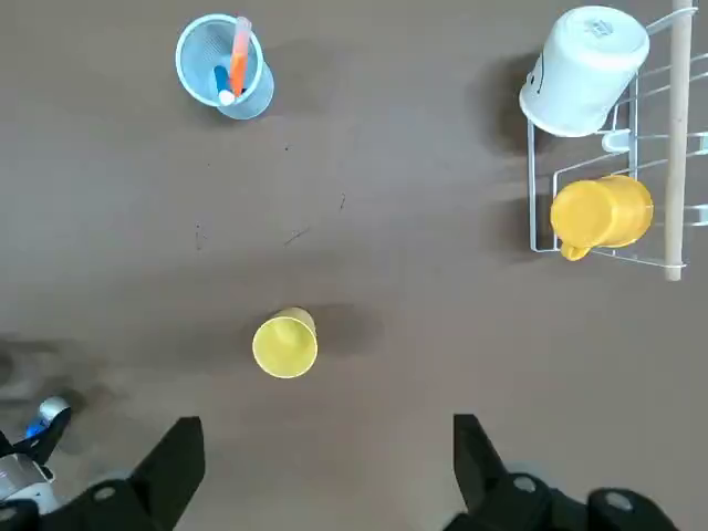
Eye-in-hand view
How much more forward travel do the fingers need to be level with the yellow IKEA cup near (608,210)?
A: 13.9 cm
B: 25.3 cm
B
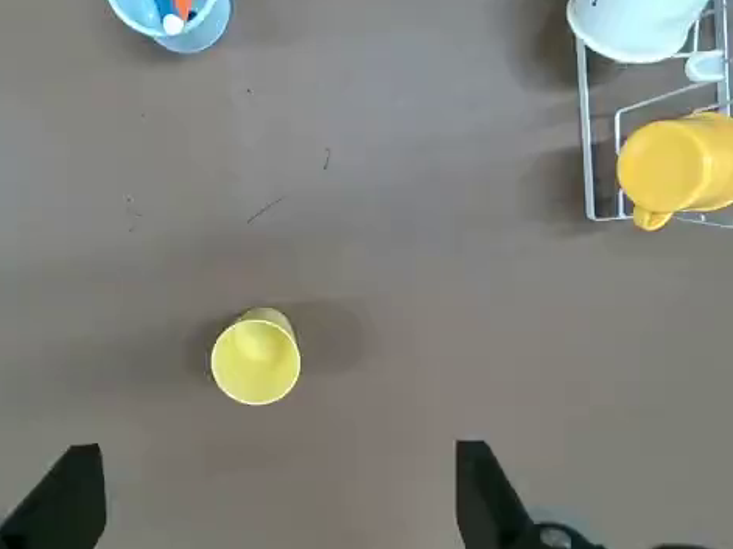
How much more forward travel do the fingers need to be level with the yellow IKEA cup near (694,162)?
A: 15.8 cm
B: 26.6 cm
B
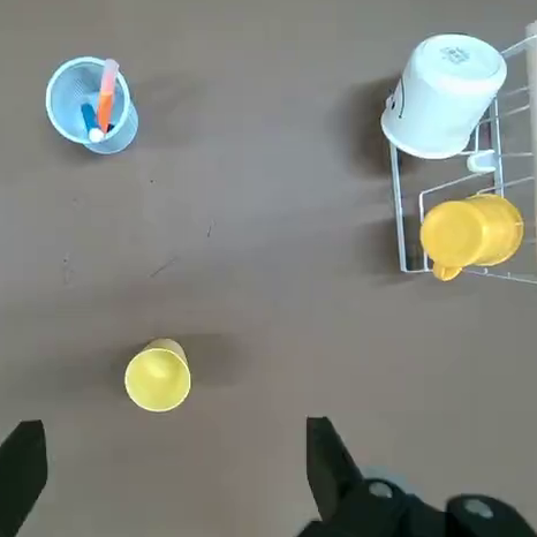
How much more forward travel do the fingers need to be level with the yellow IKEA cup near (477,228)?
A: 13.3 cm
B: 9.4 cm
C: 18.9 cm
D: 26.9 cm
D
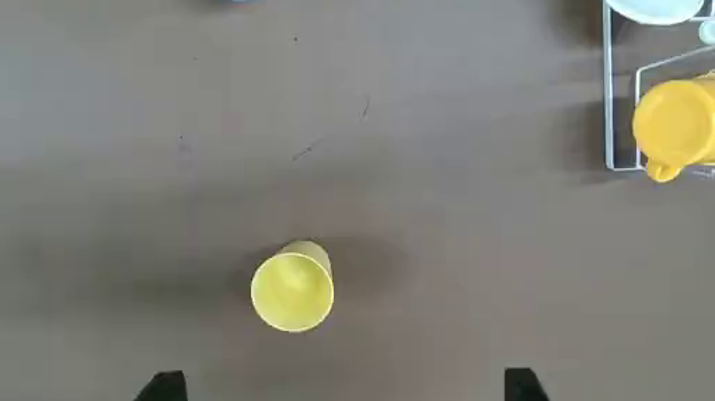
How much more forward travel do the fingers need to be level with the yellow IKEA cup near (704,119)?
A: 45.1 cm
B: 24.9 cm
C: 13.7 cm
D: 81.8 cm
B
